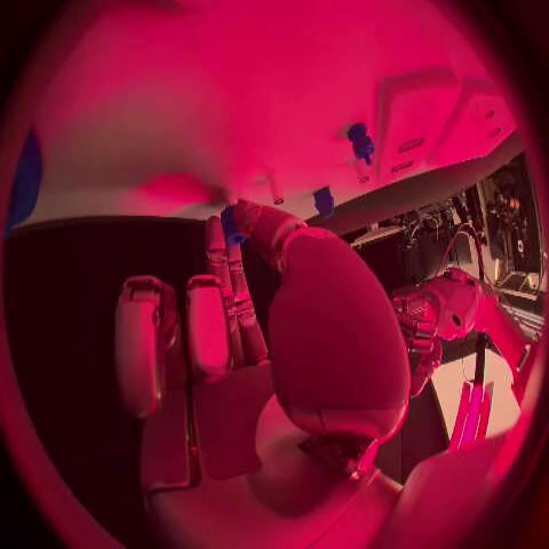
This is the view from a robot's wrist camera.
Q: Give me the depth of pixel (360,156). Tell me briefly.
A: Pixel (360,156) is at a depth of 7.8 cm.
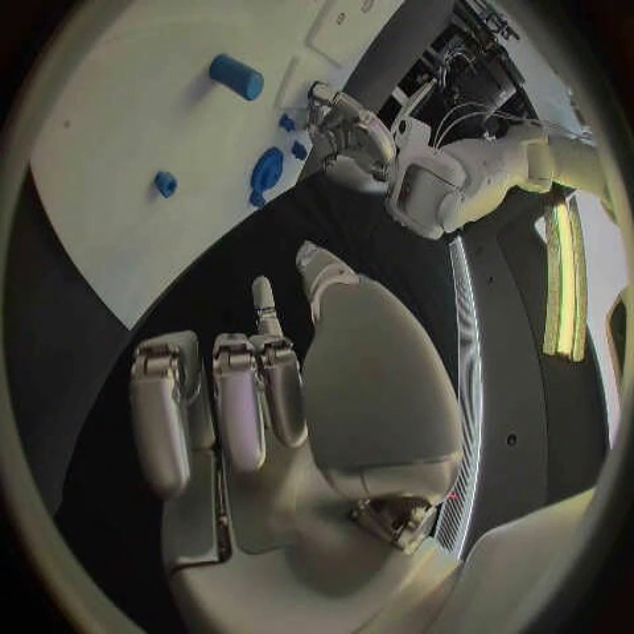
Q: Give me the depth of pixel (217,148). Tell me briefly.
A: Pixel (217,148) is at a depth of 12.5 cm.
